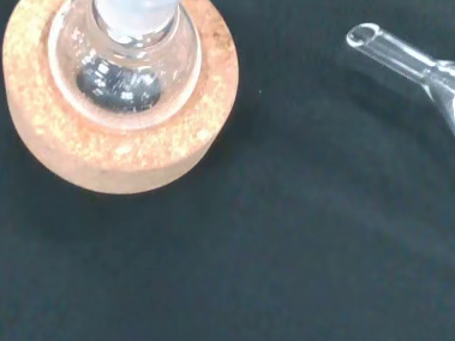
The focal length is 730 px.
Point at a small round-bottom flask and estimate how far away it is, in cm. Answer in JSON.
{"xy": [123, 43], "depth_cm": 22.5}
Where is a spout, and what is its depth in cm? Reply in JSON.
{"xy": [373, 42], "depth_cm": 29.7}
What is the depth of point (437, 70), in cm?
29.6
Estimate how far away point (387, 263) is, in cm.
28.4
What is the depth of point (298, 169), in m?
0.285
